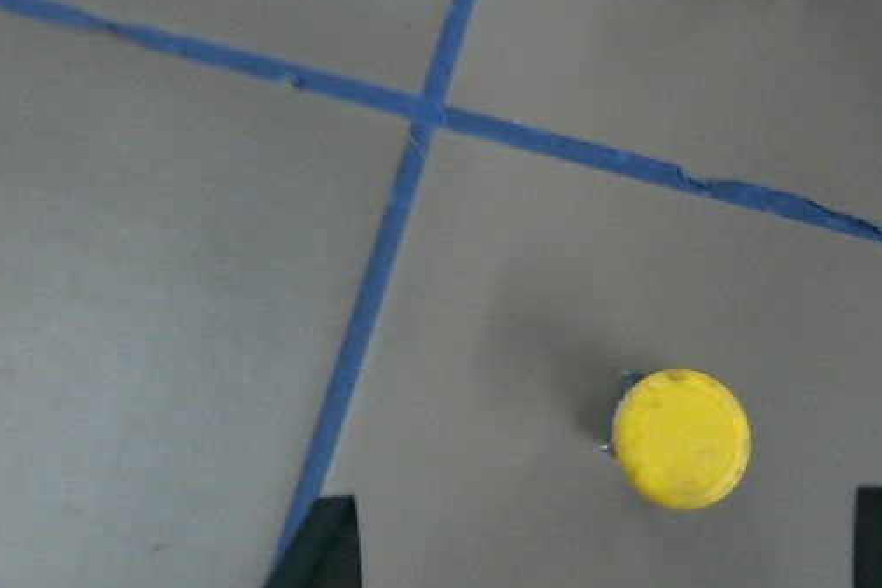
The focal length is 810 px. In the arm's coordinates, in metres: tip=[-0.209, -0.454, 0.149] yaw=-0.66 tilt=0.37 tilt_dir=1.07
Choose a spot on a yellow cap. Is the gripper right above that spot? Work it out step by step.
Yellow cap: at (683, 433)
Spot straight below the gripper: (601, 468)
Gap right in the picture ≈ 0.023 m
Gap up in the picture ≈ 0.013 m
Picture right, in the arm's axes = (cos(yaw), sin(yaw)) = (cos(-0.66), sin(-0.66)) = (0.790, -0.613)
Picture up, in the arm's axes = (-sin(yaw), cos(yaw)) = (0.613, 0.790)
Move = gap right * picture right + gap up * picture up = 0.023 * (0.790, -0.613) + 0.013 * (0.613, 0.790) = (0.026, -0.004) m
New position = tip + move = (-0.209, -0.454) + (0.026, -0.004) = (-0.183, -0.458) m
Distance to move = sqrt(0.026^2 + (-0.004)^2) = 0.026 m
Lined up (within 0.02 m)? 0.026 >= 0.02, so no
